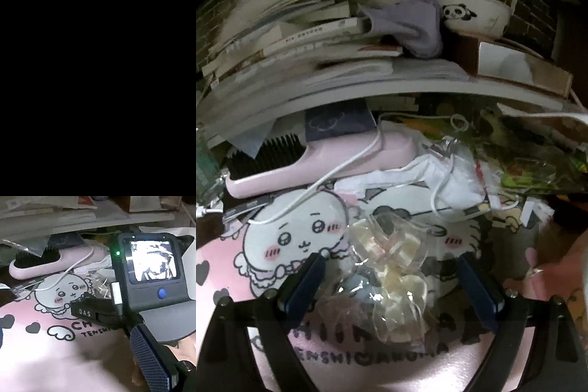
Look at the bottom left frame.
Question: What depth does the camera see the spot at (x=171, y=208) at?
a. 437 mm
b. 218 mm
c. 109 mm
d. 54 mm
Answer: a

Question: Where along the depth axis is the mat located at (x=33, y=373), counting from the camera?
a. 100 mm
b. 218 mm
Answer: b

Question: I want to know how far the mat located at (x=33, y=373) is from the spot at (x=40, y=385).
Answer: 19 mm

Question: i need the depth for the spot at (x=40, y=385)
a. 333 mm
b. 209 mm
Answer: b

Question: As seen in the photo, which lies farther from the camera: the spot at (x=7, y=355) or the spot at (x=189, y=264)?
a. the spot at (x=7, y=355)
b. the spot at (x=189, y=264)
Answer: b

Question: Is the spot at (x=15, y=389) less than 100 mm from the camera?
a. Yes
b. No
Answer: b

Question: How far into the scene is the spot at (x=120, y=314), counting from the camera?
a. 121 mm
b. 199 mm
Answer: b

